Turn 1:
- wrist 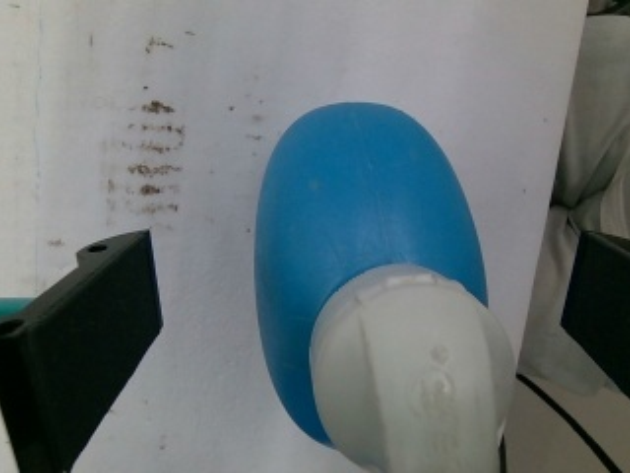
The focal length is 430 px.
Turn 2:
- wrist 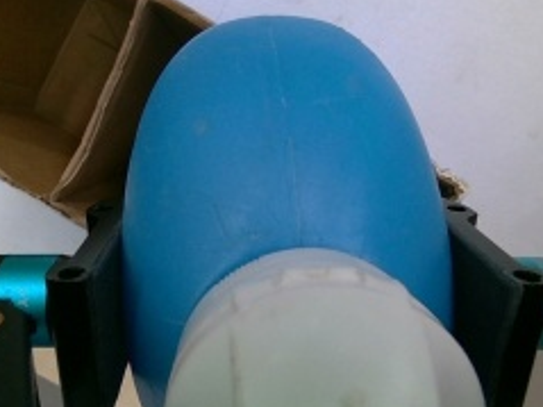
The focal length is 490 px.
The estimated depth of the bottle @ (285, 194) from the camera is eight centimetres.
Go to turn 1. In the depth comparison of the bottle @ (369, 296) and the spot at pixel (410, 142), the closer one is the bottle @ (369, 296).
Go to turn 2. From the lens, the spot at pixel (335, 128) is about nine centimetres away.
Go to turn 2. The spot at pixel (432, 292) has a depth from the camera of nine centimetres.
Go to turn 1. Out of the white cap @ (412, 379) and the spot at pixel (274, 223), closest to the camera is the white cap @ (412, 379).
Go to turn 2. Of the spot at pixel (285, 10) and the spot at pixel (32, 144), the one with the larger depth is the spot at pixel (285, 10).
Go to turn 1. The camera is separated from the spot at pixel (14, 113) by twenty-three centimetres.
